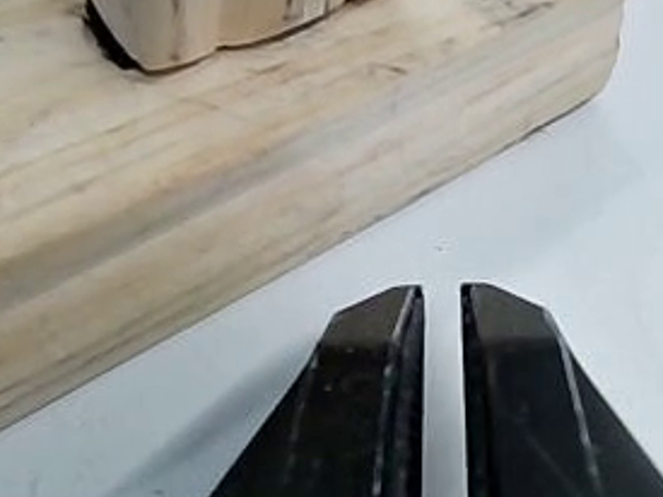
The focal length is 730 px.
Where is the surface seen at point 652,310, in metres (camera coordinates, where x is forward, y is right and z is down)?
(0.107, 0.049, 0.010)

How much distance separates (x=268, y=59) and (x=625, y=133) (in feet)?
0.22

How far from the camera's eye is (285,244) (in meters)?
0.11

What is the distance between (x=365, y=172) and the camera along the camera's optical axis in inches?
4.35

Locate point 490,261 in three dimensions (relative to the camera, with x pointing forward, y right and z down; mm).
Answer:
(114, 25, 2)

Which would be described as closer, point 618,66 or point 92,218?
point 92,218

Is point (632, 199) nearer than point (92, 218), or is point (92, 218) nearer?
point (92, 218)

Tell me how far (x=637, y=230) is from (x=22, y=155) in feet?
0.29

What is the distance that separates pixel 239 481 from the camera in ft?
0.23

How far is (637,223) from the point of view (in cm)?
11.6

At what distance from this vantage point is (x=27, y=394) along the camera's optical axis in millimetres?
102

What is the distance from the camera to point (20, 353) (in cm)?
9.7

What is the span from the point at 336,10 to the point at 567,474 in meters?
0.07

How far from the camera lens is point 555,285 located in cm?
11.0

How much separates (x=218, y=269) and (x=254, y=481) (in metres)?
0.04

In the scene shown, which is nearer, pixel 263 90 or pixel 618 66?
pixel 263 90

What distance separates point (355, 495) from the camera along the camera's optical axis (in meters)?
0.06

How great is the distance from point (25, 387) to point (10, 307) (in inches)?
0.60

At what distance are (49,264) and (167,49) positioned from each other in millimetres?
30

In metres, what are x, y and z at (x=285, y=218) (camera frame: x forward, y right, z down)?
(0.107, -0.006, -0.004)

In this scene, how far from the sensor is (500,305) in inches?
3.41
